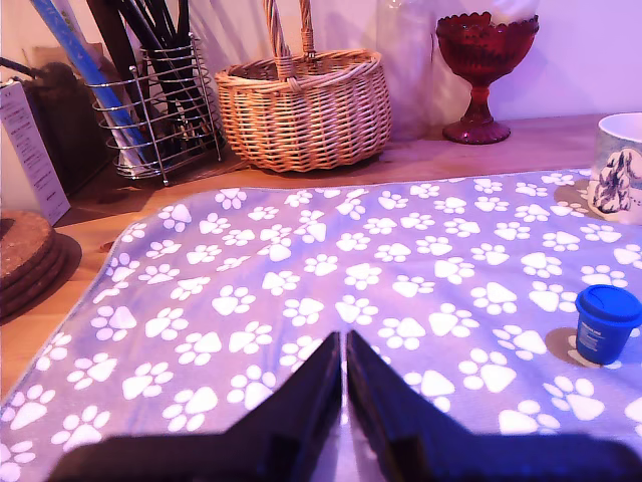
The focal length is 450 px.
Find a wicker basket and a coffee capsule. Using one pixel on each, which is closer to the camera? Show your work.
Wicker basket: at (306, 105), depth ≈ 51.5 cm
Coffee capsule: at (604, 321), depth ≈ 26.5 cm
Depths: 26.5 < 51.5
Answer: coffee capsule
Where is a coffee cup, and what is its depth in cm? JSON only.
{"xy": [622, 167], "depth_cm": 39.7}
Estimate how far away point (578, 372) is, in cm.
28.0
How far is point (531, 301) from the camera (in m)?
0.34
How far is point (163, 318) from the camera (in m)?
0.36
